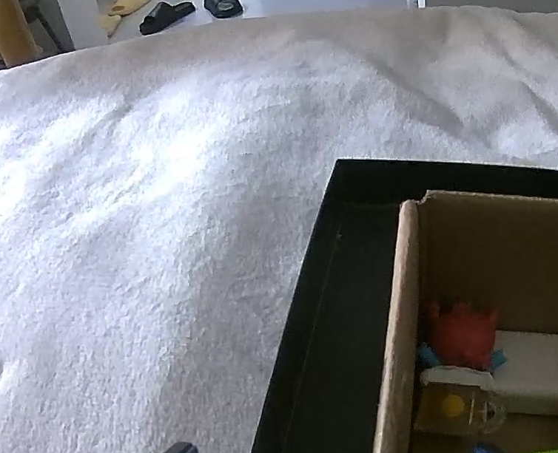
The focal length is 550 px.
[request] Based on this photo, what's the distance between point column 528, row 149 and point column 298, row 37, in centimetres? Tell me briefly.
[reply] The distance is about 31.4 cm.
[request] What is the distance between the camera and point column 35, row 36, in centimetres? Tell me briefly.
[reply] Around 163.8 cm.
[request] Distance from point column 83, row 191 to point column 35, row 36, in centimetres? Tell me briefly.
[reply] Somewhere around 147.2 cm.
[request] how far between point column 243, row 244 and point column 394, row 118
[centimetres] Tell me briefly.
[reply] Roughly 18.7 cm.
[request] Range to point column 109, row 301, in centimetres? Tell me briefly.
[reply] It's 34.1 cm away.
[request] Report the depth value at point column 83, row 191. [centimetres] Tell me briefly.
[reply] That's 46.6 cm.
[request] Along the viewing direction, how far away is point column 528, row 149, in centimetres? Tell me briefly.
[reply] Depth: 40.9 cm.
